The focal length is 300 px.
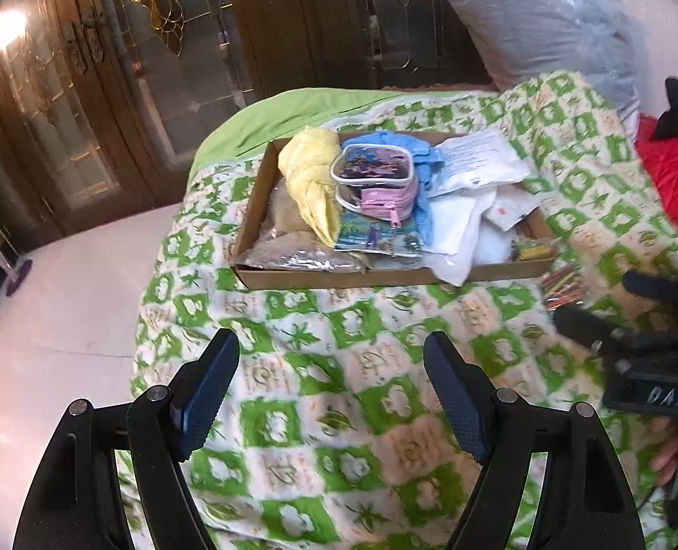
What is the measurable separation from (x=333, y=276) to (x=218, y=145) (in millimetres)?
353

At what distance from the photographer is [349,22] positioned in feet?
2.452

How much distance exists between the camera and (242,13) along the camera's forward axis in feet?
2.211

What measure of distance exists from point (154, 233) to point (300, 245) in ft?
3.880

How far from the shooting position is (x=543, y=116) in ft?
0.964

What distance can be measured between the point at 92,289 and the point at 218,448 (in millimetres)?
1225

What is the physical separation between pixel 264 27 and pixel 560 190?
999 millimetres

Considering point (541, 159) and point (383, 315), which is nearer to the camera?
point (383, 315)

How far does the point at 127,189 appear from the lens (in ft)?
3.722

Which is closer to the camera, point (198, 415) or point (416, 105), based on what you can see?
point (198, 415)

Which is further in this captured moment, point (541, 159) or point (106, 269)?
point (106, 269)

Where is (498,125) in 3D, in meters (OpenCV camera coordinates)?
(0.221, -0.204, 0.333)

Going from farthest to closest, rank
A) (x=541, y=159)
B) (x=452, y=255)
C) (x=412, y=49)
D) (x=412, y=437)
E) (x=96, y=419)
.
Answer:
(x=412, y=49) → (x=541, y=159) → (x=452, y=255) → (x=412, y=437) → (x=96, y=419)

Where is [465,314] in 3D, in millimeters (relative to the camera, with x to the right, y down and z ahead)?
(107, 34, 236)

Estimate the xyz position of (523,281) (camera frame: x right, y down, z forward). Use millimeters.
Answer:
(175, 8, 246)

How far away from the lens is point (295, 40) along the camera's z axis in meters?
0.779

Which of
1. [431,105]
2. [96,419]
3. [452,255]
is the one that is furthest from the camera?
[431,105]

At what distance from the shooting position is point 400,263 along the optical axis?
0.767 ft

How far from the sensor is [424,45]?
2.699ft

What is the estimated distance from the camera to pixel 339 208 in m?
0.261

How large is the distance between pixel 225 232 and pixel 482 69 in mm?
1163

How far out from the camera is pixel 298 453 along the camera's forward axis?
176mm

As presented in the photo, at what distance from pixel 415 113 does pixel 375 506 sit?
0.459 metres
